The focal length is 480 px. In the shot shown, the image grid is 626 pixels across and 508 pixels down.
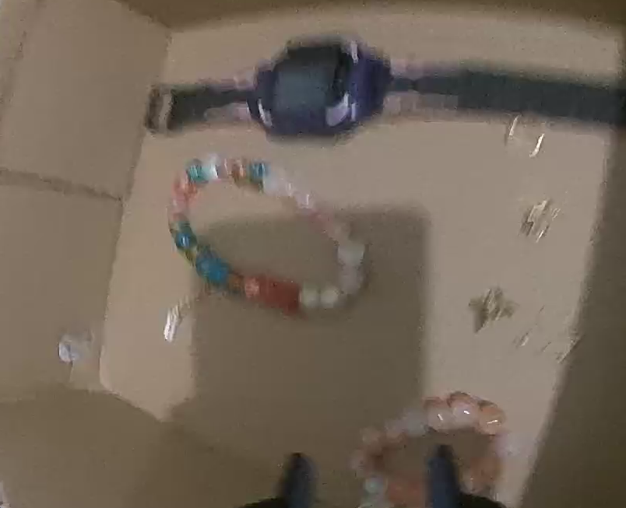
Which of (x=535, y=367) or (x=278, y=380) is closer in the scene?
(x=535, y=367)

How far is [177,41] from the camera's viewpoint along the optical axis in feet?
0.864

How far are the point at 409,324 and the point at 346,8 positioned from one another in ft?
0.503

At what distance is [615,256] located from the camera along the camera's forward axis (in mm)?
154

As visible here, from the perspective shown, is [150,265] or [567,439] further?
[150,265]

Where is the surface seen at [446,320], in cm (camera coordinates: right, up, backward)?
(5.3, -2.6, -18.2)

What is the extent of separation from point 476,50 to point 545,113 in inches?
1.69

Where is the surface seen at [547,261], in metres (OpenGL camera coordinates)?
(0.088, 0.000, -0.166)

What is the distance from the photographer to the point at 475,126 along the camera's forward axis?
18.6 cm

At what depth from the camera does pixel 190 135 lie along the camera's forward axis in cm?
26.1

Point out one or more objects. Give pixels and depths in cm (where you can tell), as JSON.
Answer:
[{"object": "multicoloured bead bracelet", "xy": [262, 241]}, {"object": "purple watch", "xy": [307, 96], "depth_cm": 20.7}, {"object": "pink bead bracelet", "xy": [457, 414]}]

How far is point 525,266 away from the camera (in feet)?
0.559

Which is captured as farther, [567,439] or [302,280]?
[302,280]

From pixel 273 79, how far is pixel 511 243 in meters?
0.129

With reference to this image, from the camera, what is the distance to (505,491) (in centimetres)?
16.1

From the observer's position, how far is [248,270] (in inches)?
8.96

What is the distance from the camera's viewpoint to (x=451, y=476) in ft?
0.334

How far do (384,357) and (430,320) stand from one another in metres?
0.025
